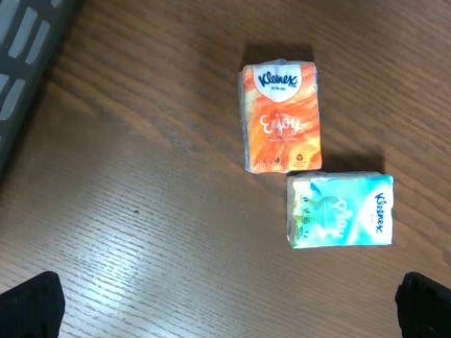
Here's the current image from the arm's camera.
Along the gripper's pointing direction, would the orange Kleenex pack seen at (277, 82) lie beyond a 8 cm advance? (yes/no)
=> Yes
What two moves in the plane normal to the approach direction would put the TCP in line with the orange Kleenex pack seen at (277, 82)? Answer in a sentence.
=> Shift 3 cm to the right and 3 cm up.
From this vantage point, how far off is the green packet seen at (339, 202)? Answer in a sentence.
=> The green packet seen at (339, 202) sits about 24 cm away.
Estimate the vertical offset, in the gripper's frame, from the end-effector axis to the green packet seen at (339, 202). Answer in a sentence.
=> In gripper coordinates, the vertical correction needed to align with the green packet seen at (339, 202) is 5 cm down.
